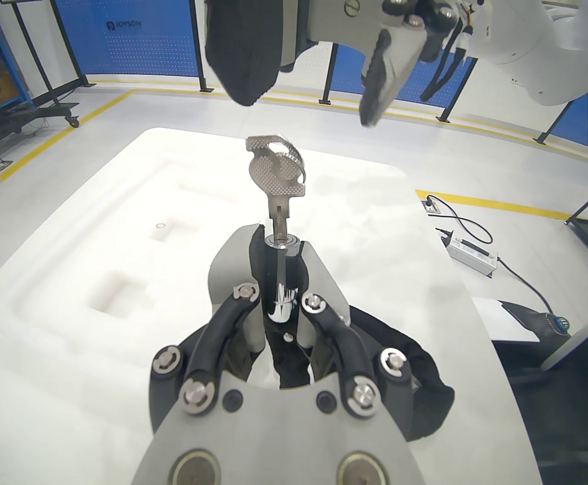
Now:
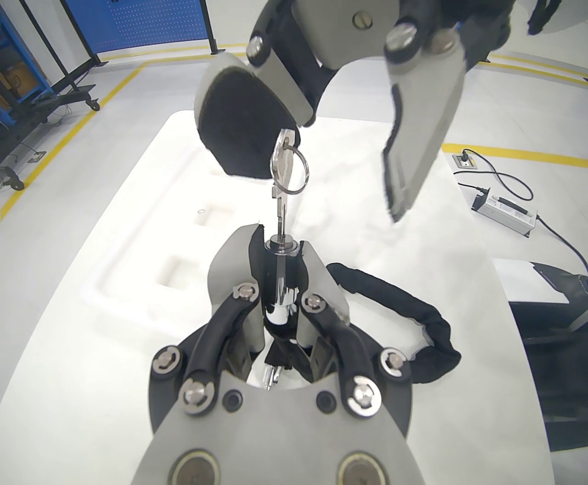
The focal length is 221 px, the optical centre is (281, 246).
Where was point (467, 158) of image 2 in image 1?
[431, 203]
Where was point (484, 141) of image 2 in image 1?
[446, 189]
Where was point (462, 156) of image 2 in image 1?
[426, 201]
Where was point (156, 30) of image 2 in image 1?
[148, 62]
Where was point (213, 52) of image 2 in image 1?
[202, 90]
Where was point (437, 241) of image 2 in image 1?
[415, 273]
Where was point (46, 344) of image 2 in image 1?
out of view
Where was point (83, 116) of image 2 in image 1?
[60, 131]
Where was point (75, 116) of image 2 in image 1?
[51, 130]
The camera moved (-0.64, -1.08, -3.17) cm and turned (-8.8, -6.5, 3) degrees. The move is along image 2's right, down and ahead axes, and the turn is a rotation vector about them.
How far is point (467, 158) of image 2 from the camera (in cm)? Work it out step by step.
In image 1: (431, 203)
Lens distortion: too large to triangulate
Estimated depth ≈ 127.7 cm
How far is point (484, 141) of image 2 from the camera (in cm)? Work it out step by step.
In image 1: (446, 189)
Lens distortion: too large to triangulate
Estimated depth ≈ 135.7 cm
